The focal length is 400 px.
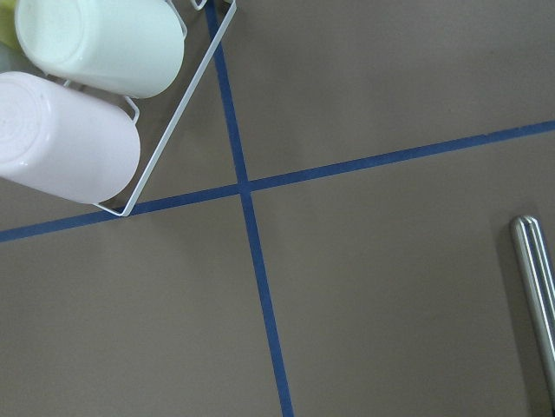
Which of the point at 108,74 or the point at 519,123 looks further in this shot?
the point at 519,123

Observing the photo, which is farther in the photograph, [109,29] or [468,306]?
[468,306]

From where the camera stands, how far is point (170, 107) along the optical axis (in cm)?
37.9

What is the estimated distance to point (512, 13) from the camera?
0.390 m

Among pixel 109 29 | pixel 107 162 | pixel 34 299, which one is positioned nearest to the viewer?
pixel 109 29

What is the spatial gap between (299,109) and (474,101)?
0.549 feet

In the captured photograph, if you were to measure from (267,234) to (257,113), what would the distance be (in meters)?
0.114

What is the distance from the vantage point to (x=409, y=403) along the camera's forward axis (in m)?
0.366

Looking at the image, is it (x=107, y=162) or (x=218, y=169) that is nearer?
(x=107, y=162)

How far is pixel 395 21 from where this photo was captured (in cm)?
38.8

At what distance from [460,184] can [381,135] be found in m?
0.087

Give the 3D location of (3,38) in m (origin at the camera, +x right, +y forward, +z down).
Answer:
(-0.167, 0.243, -0.105)

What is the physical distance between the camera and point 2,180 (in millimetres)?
372

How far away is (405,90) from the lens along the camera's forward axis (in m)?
0.384

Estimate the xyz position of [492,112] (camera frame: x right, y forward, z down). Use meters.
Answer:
(0.205, 0.384, -0.094)

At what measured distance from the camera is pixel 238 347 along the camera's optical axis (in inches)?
14.42

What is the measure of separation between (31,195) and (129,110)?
11.9cm

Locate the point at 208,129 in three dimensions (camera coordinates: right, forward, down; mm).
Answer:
(-65, 379, -77)

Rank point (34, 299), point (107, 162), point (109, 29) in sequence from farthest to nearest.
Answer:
point (34, 299) > point (107, 162) > point (109, 29)

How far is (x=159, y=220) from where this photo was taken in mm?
373

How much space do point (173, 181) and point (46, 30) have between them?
171mm

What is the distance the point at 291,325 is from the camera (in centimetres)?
36.8

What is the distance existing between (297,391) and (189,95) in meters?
0.290
